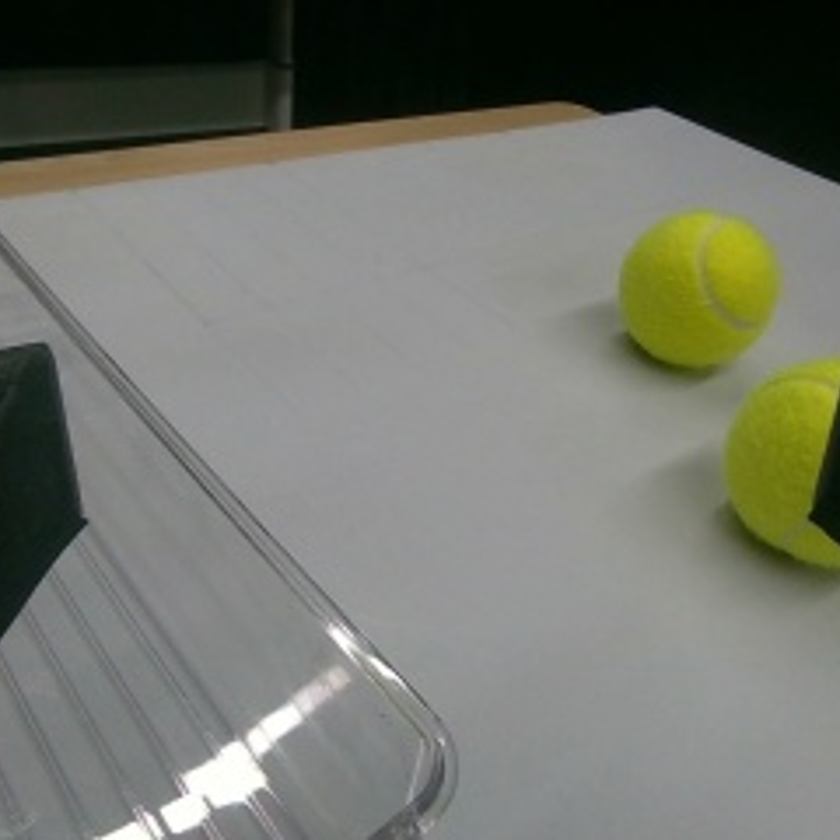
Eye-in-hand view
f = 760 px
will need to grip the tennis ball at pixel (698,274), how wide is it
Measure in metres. 0.064 metres
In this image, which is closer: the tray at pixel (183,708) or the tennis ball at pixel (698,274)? the tray
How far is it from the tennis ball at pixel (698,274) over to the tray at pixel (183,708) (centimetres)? 24.4 centimetres
